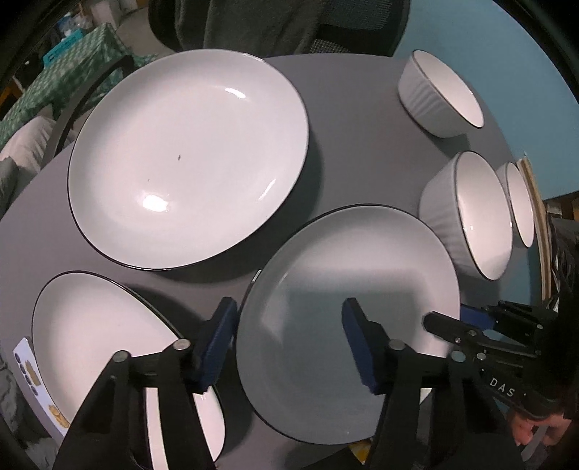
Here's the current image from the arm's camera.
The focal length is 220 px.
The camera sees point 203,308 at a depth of 132 millimetres.
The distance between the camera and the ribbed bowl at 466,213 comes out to 155 millimetres.
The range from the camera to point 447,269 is 130 millimetres.
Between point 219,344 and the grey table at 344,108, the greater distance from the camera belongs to the grey table at 344,108.
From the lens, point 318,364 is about 135 millimetres away.
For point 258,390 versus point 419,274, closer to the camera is point 258,390.
